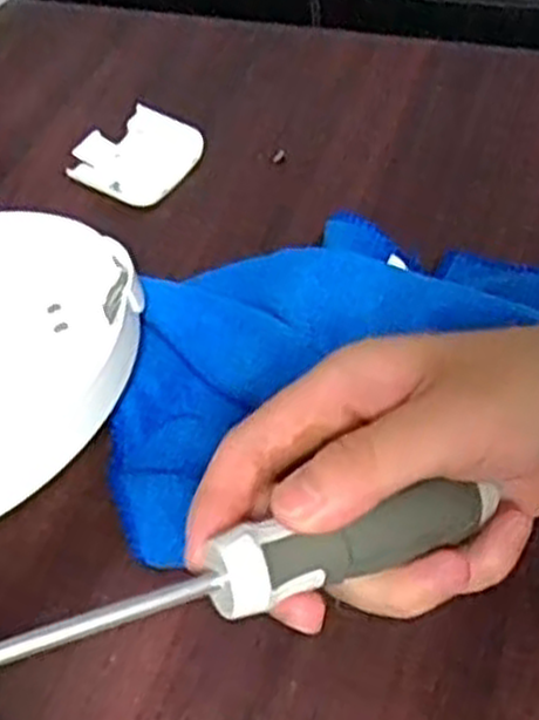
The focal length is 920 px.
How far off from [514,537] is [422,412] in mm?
54

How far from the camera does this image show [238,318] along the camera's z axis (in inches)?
18.01

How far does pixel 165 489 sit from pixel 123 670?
0.075 m

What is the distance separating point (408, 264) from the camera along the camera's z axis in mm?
480

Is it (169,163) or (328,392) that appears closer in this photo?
(328,392)

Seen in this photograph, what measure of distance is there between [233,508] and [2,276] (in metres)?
0.272

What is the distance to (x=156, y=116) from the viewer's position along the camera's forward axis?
0.611 m

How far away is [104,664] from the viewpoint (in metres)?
0.394

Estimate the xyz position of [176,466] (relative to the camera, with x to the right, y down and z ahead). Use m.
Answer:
(-0.041, 0.047, 0.423)

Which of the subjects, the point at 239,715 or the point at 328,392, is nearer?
the point at 328,392

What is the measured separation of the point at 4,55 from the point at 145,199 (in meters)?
0.234

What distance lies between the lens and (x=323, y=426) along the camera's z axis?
0.267 metres

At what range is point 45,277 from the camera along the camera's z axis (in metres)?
0.482

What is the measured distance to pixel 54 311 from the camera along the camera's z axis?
0.474 m

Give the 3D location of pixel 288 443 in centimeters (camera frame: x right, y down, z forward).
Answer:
(0.6, 2.4, 26.8)

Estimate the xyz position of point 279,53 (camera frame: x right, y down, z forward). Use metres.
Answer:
(0.008, -0.246, 0.718)

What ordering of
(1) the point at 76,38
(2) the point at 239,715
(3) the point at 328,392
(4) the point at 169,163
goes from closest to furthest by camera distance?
(3) the point at 328,392, (2) the point at 239,715, (4) the point at 169,163, (1) the point at 76,38

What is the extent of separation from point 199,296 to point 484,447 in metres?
0.258

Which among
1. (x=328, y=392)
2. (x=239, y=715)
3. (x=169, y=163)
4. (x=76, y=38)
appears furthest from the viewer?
(x=76, y=38)

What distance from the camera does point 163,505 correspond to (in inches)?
16.39

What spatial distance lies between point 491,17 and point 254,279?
1.196m

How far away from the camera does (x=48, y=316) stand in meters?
0.474
